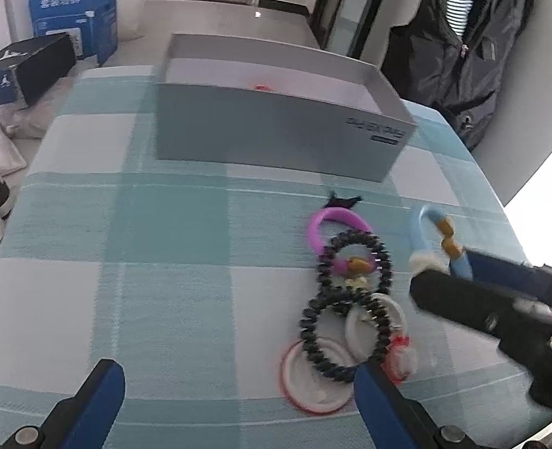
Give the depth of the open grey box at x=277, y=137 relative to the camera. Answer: Roughly 22.7 centimeters.
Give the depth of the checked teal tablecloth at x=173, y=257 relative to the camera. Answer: Roughly 18.3 centimeters.
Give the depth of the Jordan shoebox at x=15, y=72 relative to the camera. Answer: Roughly 59.2 centimeters.
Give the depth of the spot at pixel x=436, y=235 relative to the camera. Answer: Roughly 25.2 centimeters.
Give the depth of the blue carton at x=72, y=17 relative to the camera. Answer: Roughly 90.5 centimeters.
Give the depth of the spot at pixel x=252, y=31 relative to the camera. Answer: Roughly 163.3 centimeters.
